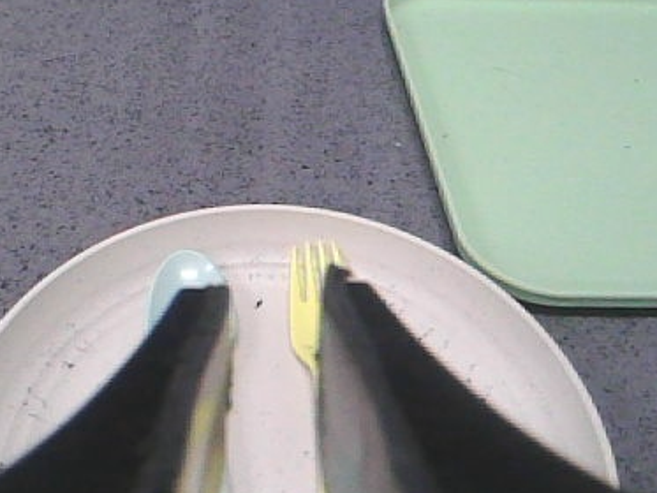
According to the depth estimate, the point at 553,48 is 50.1 centimeters from the camera.
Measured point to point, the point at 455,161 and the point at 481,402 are 33.3 centimeters apart.
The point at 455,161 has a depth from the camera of 41.5 centimeters.
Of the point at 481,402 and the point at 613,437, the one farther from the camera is the point at 613,437.
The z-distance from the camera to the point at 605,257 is 37.4 centimeters.
